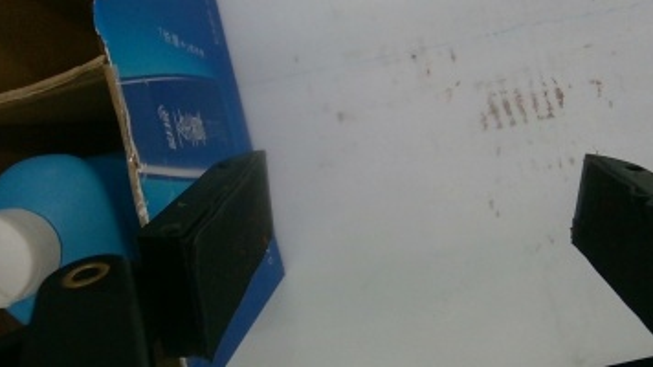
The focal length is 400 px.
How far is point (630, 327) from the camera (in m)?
0.34
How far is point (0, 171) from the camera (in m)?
0.20
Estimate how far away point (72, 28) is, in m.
0.28
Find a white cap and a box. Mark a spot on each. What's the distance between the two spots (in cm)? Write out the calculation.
White cap: at (26, 243), depth: about 13.5 cm
Box: at (112, 68), depth: about 15.8 cm
Difference across the image: about 6.5 cm
Depth difference = 15.8 - 13.5 = 2.3 cm
Total distance = sqrt(difference across the image^2 + depth difference^2) = sqrt(6.5^2 + 2.3^2) = 6.9 cm
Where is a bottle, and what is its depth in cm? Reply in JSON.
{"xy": [65, 208], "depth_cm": 15.3}
